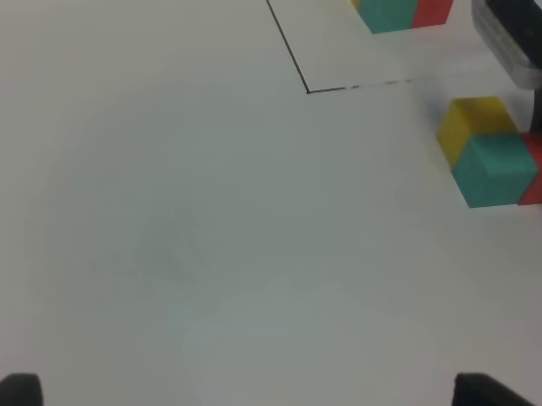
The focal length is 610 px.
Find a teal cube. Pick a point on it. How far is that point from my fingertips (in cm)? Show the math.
Where the fingertips would meet: pixel (252, 393), depth ≈ 12.4 cm
Teal cube: pixel (497, 171), depth ≈ 44.1 cm
Forward = object depth - fingertip depth = 44.1 - 12.4 = 31.7 cm
Right of the fingertips ≈ 18.4 cm
Down from the fingertips ≈ -8.3 cm
Distance = √(forward² + right² + down²) = √(31.7² + 18.4² + (-8.3)²) = 37.6 cm
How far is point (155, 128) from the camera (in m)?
0.505
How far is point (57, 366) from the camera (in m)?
0.379
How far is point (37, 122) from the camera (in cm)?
50.2
